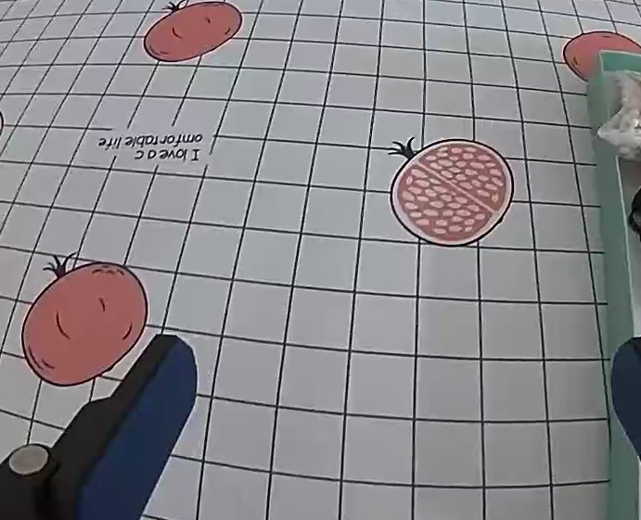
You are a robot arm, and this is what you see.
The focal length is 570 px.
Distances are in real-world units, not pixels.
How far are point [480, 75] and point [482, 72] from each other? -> 0.3 centimetres
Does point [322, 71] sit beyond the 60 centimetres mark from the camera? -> no
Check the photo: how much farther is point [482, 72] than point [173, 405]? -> 22.4 centimetres
